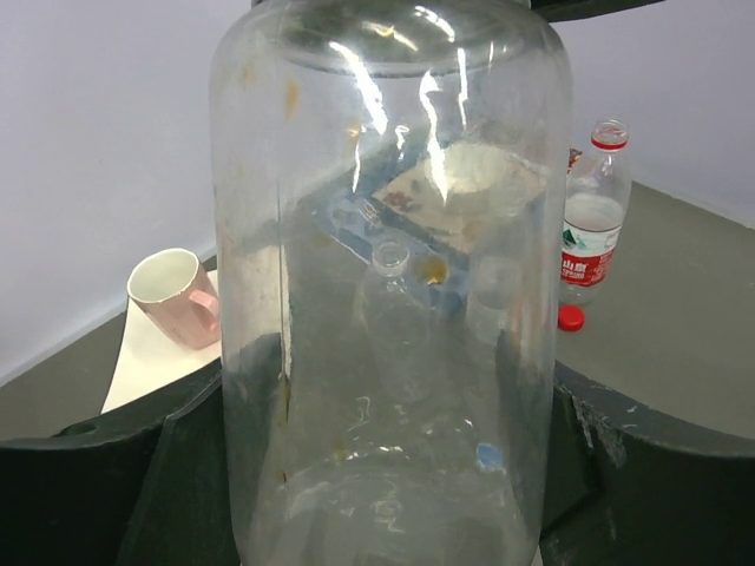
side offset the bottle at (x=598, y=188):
204 millimetres to the right
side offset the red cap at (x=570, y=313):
216 millimetres to the right
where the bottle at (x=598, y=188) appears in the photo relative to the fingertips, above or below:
above
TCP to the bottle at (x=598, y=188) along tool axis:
277 millimetres
